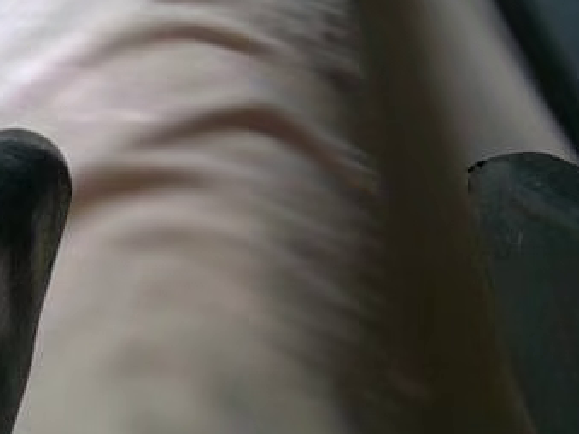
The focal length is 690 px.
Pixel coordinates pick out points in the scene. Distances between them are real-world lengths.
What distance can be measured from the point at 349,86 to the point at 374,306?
0.352 ft

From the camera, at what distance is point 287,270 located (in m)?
0.20

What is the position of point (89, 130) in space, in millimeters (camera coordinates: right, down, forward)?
(-69, -30, 230)

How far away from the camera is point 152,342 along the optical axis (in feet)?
0.57

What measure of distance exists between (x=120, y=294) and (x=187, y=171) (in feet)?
0.16

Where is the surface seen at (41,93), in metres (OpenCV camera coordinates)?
(-0.093, -0.046, 0.248)

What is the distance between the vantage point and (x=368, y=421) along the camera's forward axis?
17.9 centimetres

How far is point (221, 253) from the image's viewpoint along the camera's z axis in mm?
193

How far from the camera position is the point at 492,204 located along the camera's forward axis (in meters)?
0.10

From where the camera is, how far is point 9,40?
10.87 inches

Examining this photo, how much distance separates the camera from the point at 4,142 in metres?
0.09

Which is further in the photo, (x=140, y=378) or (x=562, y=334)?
(x=140, y=378)

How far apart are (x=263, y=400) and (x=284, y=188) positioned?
0.07 metres

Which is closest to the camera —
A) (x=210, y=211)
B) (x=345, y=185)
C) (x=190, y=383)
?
(x=190, y=383)

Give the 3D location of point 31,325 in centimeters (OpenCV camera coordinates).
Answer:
(-3.4, 1.4, 8.9)

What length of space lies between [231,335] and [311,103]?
0.10 meters

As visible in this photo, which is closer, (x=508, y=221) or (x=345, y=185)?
(x=508, y=221)

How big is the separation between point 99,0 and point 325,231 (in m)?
0.15

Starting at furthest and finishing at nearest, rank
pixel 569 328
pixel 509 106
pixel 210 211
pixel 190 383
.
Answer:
pixel 509 106 > pixel 210 211 > pixel 190 383 > pixel 569 328

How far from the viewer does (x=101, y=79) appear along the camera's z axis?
24.8 cm

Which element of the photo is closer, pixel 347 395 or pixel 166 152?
pixel 347 395

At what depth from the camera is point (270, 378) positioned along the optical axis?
0.17 m

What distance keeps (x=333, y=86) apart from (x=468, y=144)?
0.499 ft
